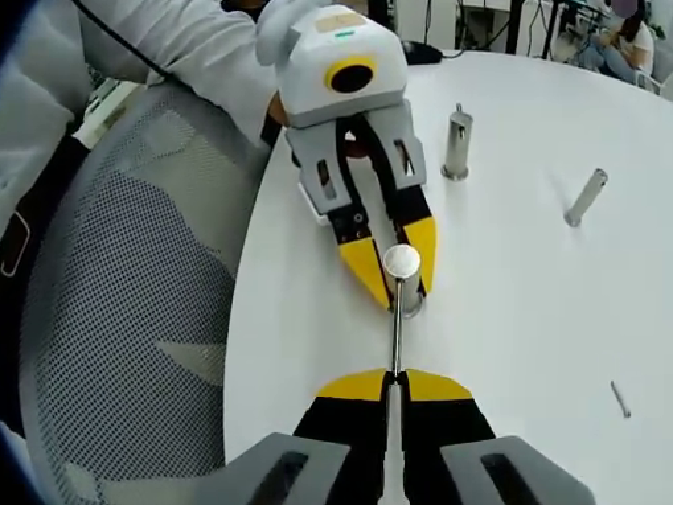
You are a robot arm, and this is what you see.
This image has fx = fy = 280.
**Question:** Can you tell if the surface at x=328, y=291 is closer to the camera than the surface at x=425, y=321?
A: Yes
B: No
**Answer:** B

**Question:** I want to know how far the surface at x=501, y=291 is from the surface at x=335, y=123.
A: 12 centimetres
B: 24 centimetres
C: 17 centimetres
D: 8 centimetres
**Answer:** C

**Question:** What depth would a depth sensor at the camera report for the surface at x=179, y=202?
A: 24 centimetres
B: 50 centimetres
**Answer:** A

